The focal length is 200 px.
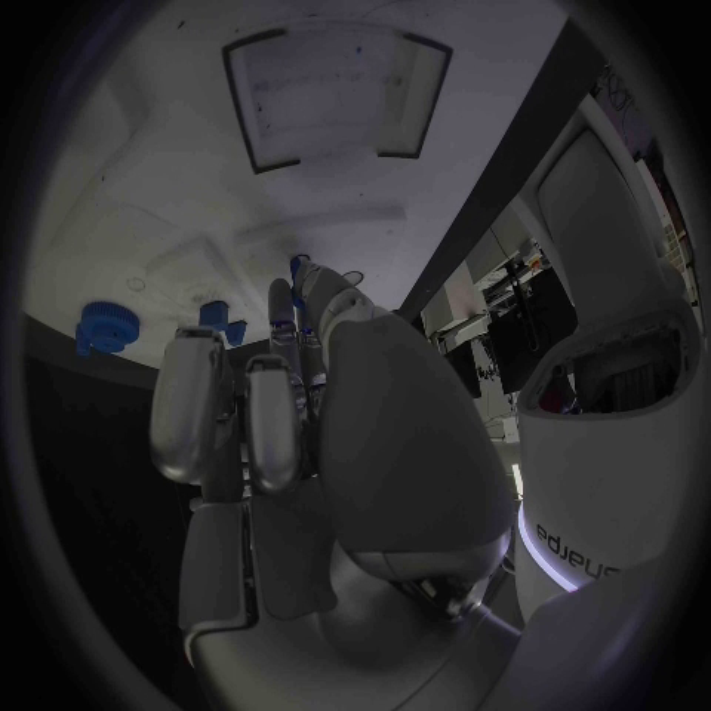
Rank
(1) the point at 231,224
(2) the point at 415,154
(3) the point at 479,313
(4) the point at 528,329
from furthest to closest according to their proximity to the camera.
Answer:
(3) the point at 479,313 > (4) the point at 528,329 > (1) the point at 231,224 > (2) the point at 415,154

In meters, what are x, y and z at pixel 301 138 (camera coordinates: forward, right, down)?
(0.054, -0.017, -0.061)

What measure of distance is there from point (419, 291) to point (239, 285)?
0.21m

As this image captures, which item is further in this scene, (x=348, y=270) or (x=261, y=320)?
(x=261, y=320)

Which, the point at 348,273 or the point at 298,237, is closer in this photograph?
the point at 298,237

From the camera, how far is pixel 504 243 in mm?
663

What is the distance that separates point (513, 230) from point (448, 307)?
689 mm

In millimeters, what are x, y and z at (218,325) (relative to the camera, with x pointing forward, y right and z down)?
(142, -107, -19)

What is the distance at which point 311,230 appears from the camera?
11.2 centimetres

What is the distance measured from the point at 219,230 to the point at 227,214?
0.01 meters

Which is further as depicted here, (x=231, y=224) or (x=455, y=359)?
(x=455, y=359)

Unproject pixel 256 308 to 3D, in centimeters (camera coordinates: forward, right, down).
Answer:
(17.3, -8.6, -3.4)

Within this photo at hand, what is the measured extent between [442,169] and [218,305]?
178 mm

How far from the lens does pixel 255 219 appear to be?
96mm

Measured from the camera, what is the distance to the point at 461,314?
4.225 feet

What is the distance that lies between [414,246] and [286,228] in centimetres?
10.9

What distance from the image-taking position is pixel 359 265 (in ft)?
0.52

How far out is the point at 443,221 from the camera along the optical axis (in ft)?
0.45

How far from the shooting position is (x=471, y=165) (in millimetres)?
92

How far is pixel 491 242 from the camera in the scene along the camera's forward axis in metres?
0.73

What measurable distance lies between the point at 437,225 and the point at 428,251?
0.102 feet

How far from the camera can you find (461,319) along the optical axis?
4.216ft

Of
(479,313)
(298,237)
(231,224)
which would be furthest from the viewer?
(479,313)
